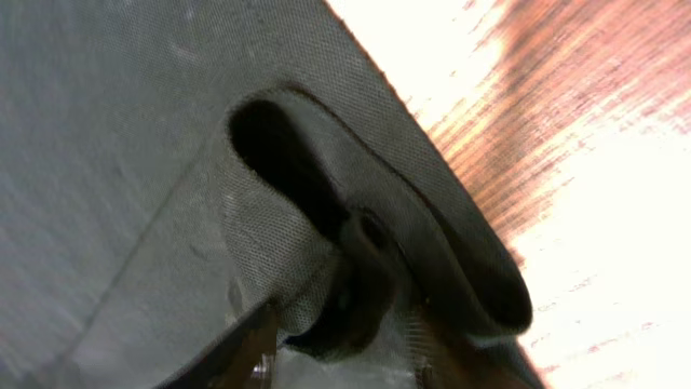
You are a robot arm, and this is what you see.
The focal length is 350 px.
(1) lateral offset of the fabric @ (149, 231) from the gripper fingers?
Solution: Left: 0.080 m.
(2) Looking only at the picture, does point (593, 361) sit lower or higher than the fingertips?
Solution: Lower.
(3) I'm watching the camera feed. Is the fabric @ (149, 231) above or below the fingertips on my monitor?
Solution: Above.
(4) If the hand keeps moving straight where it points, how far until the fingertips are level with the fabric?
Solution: 0.052 m.
